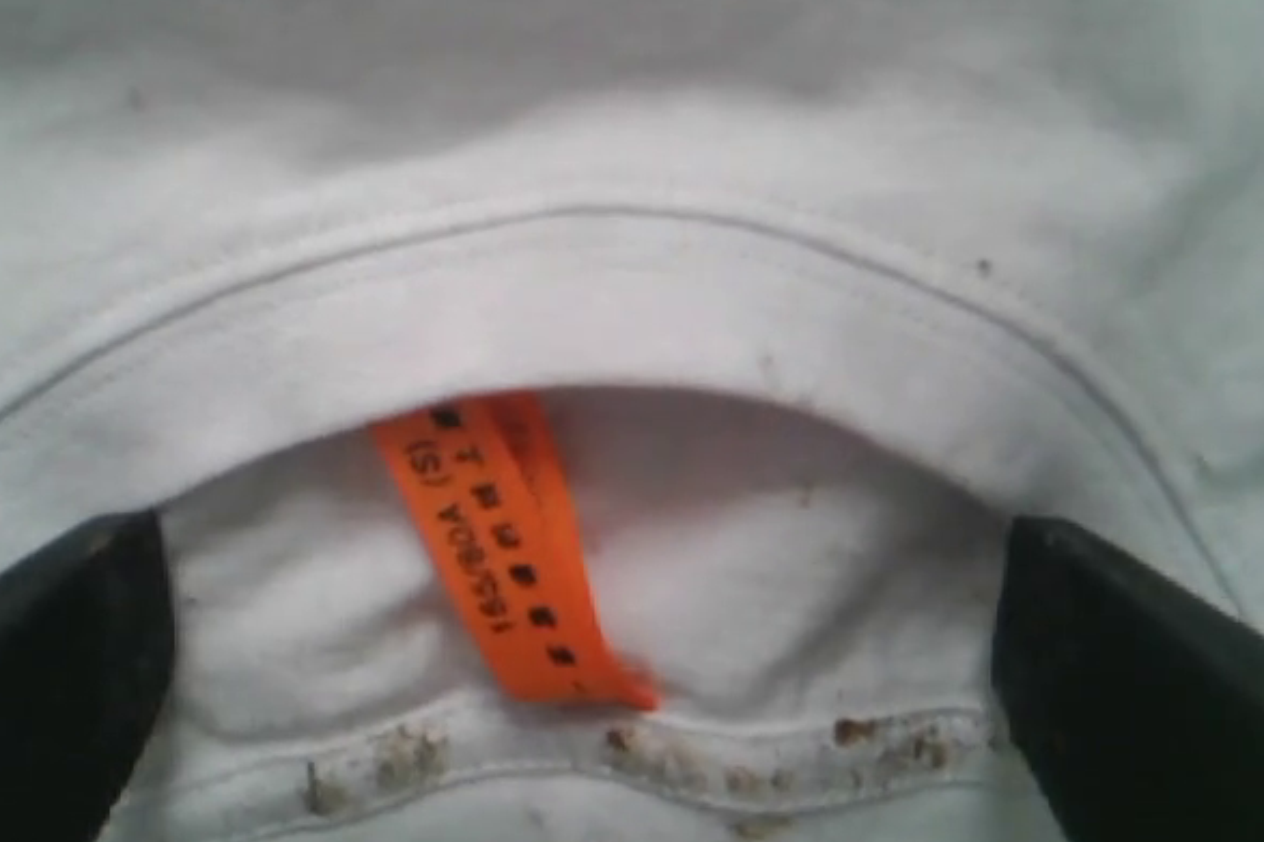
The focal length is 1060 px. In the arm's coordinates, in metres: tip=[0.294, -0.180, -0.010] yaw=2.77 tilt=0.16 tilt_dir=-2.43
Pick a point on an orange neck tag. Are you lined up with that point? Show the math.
Orange neck tag: pixel (507, 541)
Going straight down, the gripper lands at: (593, 586)
Error right in the picture ≈ -0.010 m
Error up in the picture ≈ 0.006 m
Picture right, in the arm's axes = (cos(yaw), sin(yaw)) = (cos(2.77), sin(2.77)) = (-0.932, 0.363)
Picture up, in the arm's axes = (-sin(yaw), cos(yaw)) = (-0.363, -0.932)
Move = error right · picture right + error up · picture up = -0.010 · (-0.932, 0.363) + 0.006 · (-0.363, -0.932) = (0.007, -0.009) m
New position = tip + move = (0.294, -0.180) + (0.007, -0.009) = (0.301, -0.189) m
Length of the move = √(0.007² + (-0.009)²) = 0.011 m
Lined up (within 0.02 m)? 0.011 < 0.02, so yes
